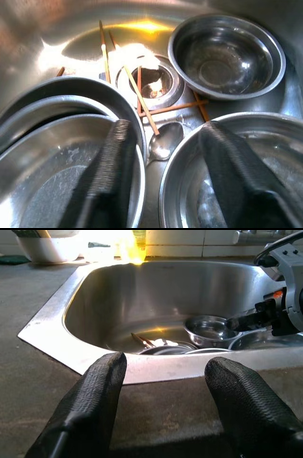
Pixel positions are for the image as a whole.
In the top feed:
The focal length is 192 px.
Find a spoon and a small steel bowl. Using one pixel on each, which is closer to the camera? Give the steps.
Spoon: pixel (165, 139), depth ≈ 25.0 cm
Small steel bowl: pixel (227, 54), depth ≈ 30.7 cm
Depths: 25.0 < 30.7
Closer to the camera: spoon
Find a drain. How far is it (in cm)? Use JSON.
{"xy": [153, 83], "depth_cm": 31.4}
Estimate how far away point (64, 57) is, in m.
0.326
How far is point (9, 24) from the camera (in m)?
0.270
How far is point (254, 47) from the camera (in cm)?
29.0
